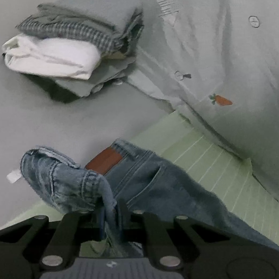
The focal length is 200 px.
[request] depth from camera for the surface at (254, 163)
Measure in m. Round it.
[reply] 0.57 m
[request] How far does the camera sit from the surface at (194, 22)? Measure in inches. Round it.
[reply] 17 in
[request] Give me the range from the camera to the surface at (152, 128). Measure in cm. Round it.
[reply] 53 cm
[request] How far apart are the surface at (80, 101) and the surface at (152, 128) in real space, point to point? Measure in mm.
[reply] 205 mm
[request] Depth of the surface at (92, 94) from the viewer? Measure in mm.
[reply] 543 mm
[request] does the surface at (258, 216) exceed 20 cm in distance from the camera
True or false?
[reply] True
